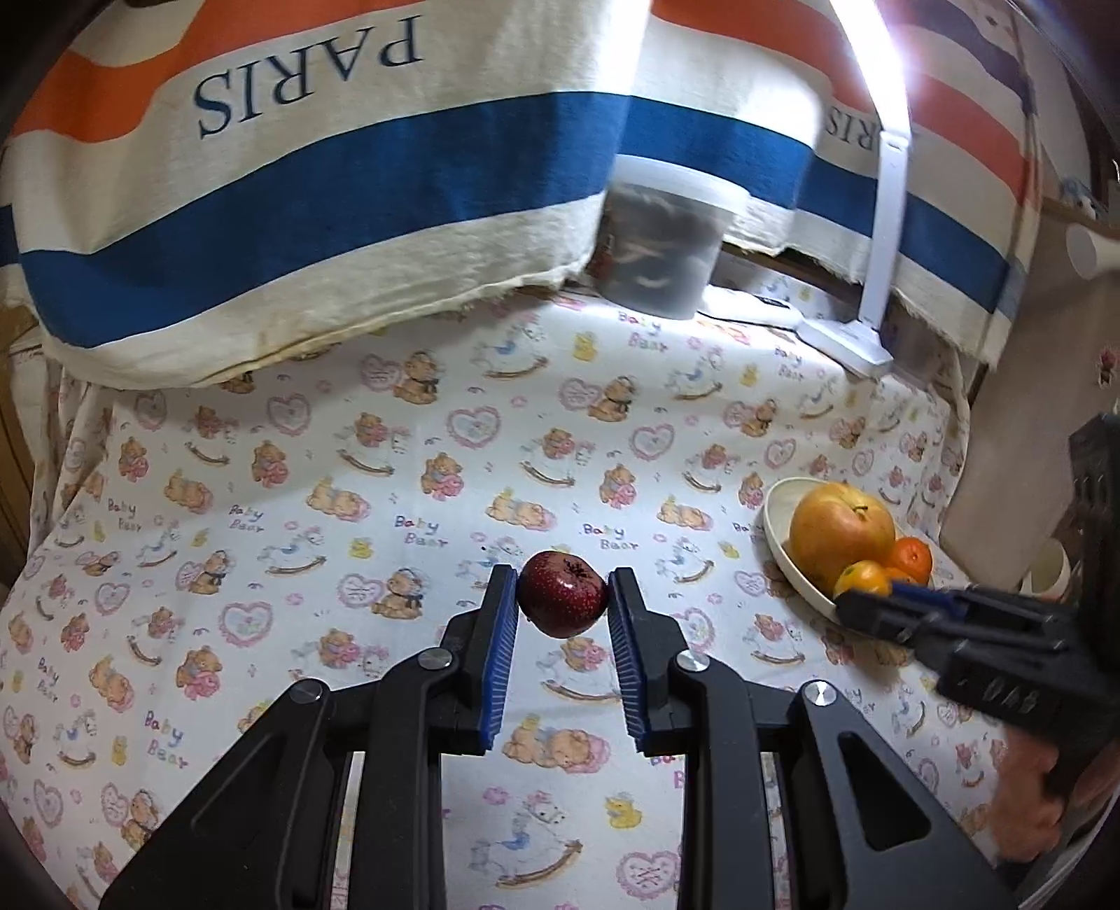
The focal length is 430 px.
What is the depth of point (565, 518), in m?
0.312
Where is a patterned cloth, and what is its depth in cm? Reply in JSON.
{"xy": [246, 535], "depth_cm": 23.2}
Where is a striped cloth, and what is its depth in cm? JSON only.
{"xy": [258, 175], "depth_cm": 13.7}
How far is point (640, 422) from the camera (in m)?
0.310
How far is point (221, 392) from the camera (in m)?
0.229
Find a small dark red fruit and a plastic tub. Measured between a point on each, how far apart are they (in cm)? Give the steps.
Small dark red fruit: at (561, 595), depth ≈ 11.2 cm
Plastic tub: at (666, 216), depth ≈ 23.6 cm
Gap across the image ≈ 20.7 cm
Depth gap = 23.6 − 11.2 = 12.4 cm
Total distance = √(gap across the image² + depth gap²) = √(20.7² + 12.4²) = 24.1 cm
